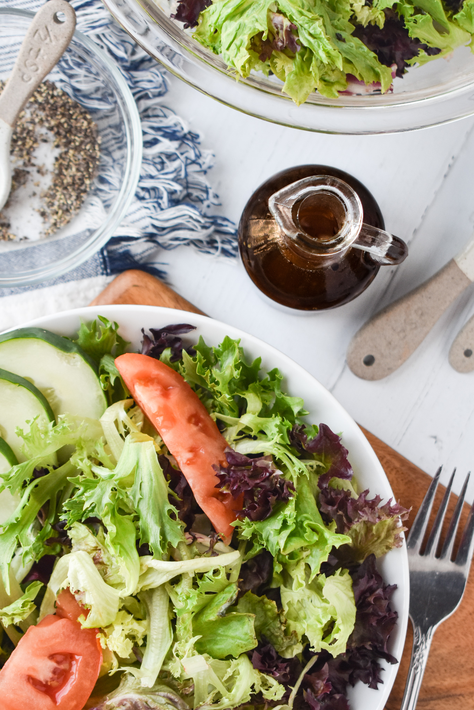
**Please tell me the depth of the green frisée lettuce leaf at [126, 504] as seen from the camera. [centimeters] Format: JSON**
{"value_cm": 37.5}

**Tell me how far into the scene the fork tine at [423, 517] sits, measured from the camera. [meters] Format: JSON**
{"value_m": 0.424}

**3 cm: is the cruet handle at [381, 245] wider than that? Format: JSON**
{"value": false}

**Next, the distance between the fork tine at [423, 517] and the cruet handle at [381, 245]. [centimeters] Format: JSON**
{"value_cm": 13.9}

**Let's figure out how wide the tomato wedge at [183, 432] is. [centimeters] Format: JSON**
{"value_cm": 2.2}

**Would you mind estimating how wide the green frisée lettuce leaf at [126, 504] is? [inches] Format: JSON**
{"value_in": 1.8}

